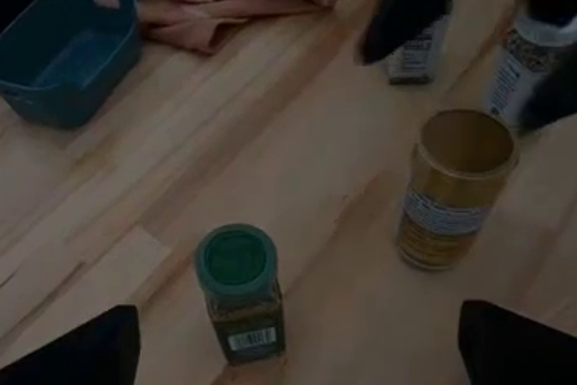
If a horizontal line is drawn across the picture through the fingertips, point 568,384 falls below it.
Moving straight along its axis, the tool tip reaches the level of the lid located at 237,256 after 16.6 centimetres.
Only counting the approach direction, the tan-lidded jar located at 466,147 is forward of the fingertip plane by 20.7 centimetres.
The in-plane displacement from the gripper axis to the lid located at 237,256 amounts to 1.9 centimetres to the left and 5.5 centimetres down.
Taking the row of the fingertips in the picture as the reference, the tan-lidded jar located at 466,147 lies above it.
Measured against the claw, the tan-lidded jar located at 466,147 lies right.
